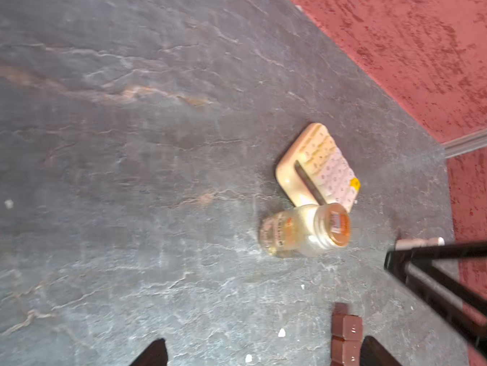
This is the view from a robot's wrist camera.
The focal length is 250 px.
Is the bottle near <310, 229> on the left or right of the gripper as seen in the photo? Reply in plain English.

I'd say right.

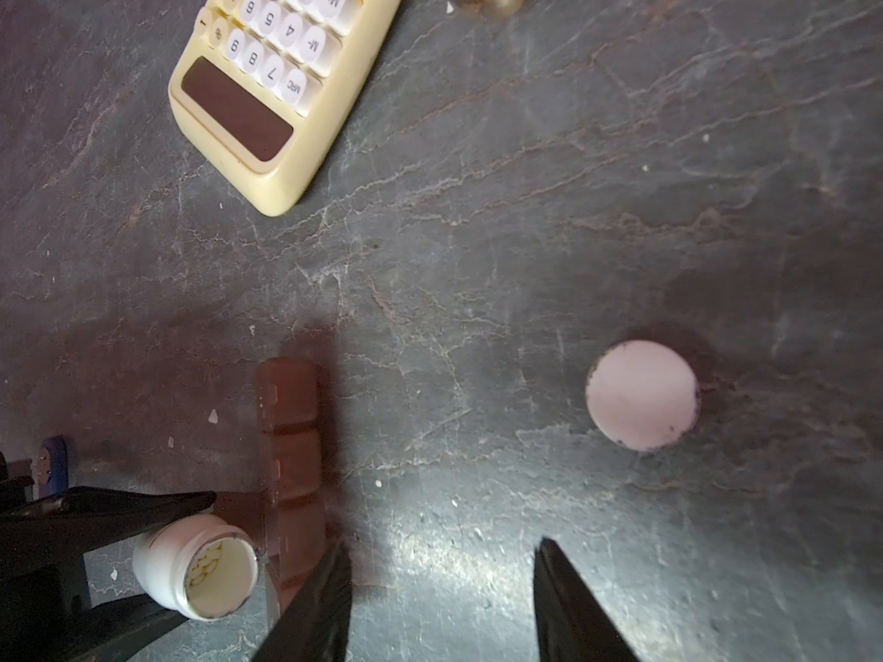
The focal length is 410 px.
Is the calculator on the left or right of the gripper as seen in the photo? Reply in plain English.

I'd say left.

